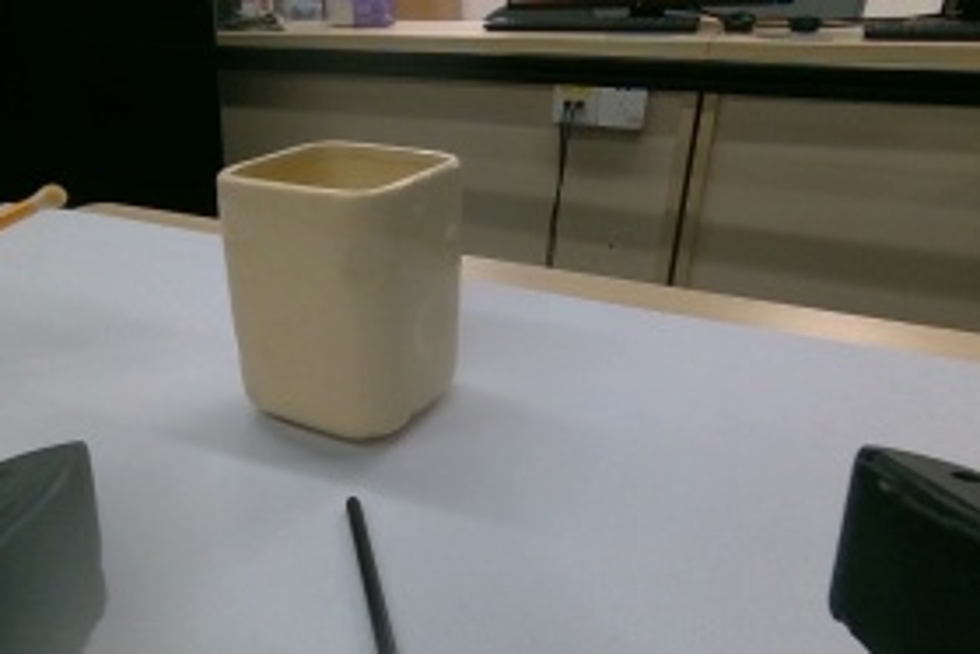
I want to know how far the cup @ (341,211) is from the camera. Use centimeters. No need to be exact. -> The cup @ (341,211) sits about 27 centimeters away.
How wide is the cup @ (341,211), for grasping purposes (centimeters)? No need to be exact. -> It's about 10 centimeters across.
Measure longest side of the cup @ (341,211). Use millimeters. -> That's around 137 millimeters.
